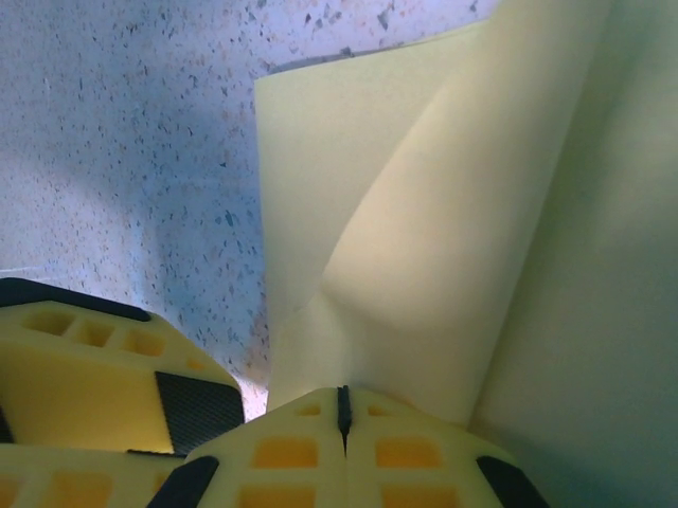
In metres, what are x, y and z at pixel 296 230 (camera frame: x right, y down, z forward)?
(-0.011, -0.007, 0.103)

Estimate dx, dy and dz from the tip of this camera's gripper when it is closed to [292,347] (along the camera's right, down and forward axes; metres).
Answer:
(-0.014, -0.011, 0.015)

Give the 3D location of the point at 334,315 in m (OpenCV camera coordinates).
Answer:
(-0.001, 0.013, 0.096)

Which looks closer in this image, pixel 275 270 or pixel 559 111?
pixel 559 111

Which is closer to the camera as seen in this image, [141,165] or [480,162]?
[480,162]

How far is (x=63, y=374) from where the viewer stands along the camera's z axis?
0.096 meters

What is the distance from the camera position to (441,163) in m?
0.074

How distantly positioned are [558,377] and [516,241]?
0.074 ft

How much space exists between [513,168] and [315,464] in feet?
0.182

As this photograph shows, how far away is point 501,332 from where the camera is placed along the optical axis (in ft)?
0.232

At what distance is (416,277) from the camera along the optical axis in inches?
3.12

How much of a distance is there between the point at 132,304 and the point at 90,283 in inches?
2.22

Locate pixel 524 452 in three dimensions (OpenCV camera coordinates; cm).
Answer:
(3.2, 3.4, 7.1)

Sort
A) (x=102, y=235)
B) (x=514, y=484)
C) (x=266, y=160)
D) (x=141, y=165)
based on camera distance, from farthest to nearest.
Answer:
(x=102, y=235), (x=141, y=165), (x=266, y=160), (x=514, y=484)

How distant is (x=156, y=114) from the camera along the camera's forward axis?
0.149 metres

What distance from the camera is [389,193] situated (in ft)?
0.268

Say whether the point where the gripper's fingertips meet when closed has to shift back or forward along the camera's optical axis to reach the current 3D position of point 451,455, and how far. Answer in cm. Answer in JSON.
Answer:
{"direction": "back", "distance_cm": 3.0}

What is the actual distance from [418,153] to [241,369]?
88mm

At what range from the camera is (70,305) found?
0.362ft

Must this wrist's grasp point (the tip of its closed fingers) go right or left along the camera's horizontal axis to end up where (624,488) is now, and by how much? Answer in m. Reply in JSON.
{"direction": "right", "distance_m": 0.041}

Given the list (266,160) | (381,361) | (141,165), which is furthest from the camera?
(141,165)

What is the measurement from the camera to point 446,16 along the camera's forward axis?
72 mm

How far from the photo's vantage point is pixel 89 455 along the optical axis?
0.074m

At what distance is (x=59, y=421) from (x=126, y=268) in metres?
0.094

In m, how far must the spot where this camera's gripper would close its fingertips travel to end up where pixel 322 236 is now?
0.040

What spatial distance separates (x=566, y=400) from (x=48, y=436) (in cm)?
11.6

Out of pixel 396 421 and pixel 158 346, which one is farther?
pixel 158 346
